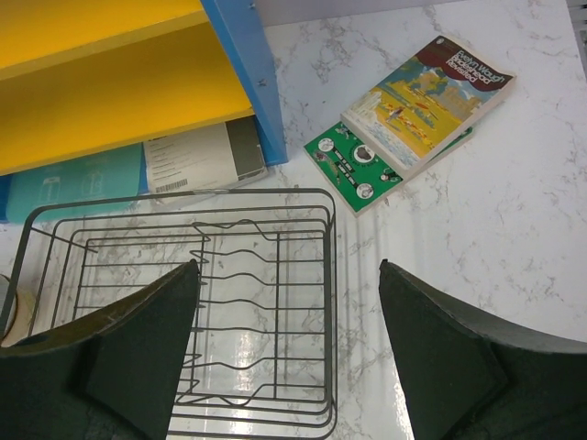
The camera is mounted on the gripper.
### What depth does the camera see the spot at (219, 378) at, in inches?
Estimated at 18.4 in.

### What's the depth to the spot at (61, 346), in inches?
2.7 in, roughly.

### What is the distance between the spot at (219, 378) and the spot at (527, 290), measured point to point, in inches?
About 15.7 in apart.

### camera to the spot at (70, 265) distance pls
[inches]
The spot at (70, 265) sits about 22.2 in away.

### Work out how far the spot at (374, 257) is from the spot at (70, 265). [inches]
About 18.5 in apart.

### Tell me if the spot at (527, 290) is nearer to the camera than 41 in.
yep

